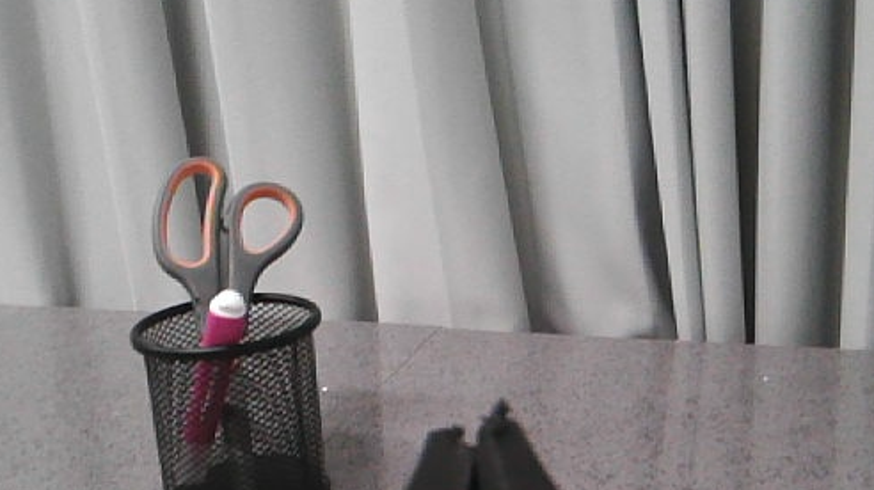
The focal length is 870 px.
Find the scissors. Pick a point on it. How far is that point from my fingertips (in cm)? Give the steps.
Where the fingertips would meet: pixel (482, 489), depth: about 11.7 cm
Scissors: pixel (228, 263), depth: about 46.8 cm
Ahead = object depth - fingertip depth = 46.8 - 11.7 = 35.1 cm
Right of the fingertips: about -13.5 cm
Down from the fingertips: about -2.6 cm
Distance = sqrt(ahead^2 + right^2 + down^2) = sqrt(35.1^2 + (-13.5)^2 + (-2.6)^2) = 37.7 cm
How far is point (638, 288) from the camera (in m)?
0.701
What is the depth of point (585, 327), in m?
0.725
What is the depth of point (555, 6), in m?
0.659
